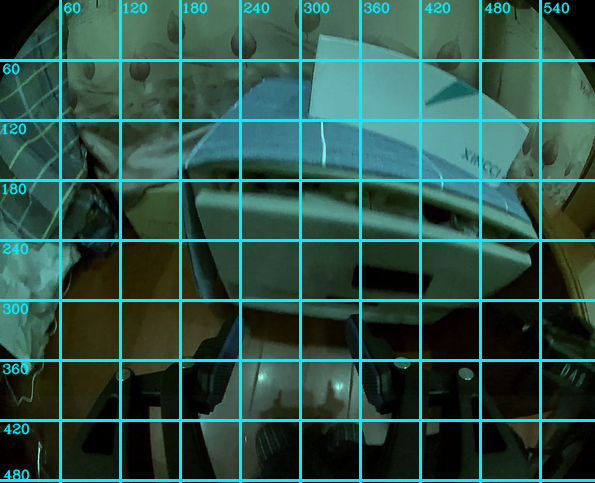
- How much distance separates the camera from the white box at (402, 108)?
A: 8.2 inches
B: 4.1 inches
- A
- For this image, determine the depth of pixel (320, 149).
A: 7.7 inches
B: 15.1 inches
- A
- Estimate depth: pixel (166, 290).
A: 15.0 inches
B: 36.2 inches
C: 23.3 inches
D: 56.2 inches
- C
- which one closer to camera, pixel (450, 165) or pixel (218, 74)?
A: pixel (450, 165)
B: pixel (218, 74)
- A
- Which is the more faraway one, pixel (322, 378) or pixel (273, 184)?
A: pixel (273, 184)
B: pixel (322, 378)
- B
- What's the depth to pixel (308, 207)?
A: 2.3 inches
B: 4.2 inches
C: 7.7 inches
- C
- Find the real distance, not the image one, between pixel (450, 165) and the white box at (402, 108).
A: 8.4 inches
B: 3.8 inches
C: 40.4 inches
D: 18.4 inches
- B
